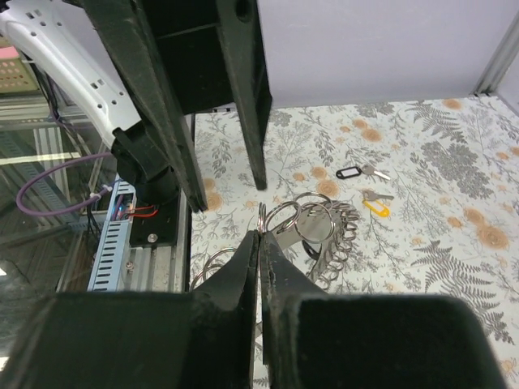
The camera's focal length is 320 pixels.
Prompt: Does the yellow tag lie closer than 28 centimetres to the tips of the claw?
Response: nope

